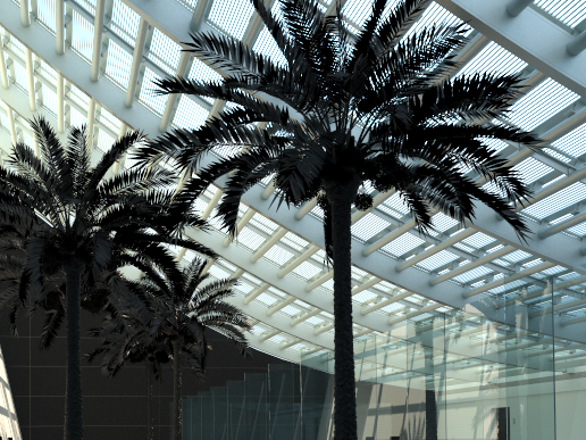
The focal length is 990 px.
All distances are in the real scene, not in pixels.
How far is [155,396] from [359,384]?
28.1 m

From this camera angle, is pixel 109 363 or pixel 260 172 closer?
pixel 260 172

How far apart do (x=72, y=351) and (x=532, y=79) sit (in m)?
8.85

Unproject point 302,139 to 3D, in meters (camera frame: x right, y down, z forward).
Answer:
(0.11, -0.87, 11.33)

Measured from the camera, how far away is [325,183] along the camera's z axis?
1292 centimetres

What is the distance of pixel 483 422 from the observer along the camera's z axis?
35.9ft

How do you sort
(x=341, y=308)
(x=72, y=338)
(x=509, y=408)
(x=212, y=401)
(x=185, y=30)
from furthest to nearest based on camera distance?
(x=212, y=401), (x=185, y=30), (x=72, y=338), (x=341, y=308), (x=509, y=408)

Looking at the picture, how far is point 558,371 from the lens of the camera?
30.6ft

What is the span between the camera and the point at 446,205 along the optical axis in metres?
14.7

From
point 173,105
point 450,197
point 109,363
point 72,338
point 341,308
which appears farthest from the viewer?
point 109,363

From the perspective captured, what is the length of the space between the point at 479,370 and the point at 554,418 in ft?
6.17

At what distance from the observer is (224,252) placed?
3058 centimetres

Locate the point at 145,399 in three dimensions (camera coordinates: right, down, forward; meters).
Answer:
(-6.23, 7.53, 41.49)

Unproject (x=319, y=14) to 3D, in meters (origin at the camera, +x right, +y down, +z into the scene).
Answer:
(0.33, -2.39, 12.38)

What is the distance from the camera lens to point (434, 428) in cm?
1196

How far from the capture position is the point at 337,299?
497 inches

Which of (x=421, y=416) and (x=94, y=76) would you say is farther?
(x=94, y=76)

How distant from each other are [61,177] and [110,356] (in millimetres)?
25518

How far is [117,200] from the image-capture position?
1645cm

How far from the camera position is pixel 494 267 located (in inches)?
893

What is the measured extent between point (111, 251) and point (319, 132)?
7.06 m

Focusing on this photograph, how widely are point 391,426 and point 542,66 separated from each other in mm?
5326

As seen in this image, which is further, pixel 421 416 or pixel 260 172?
pixel 260 172
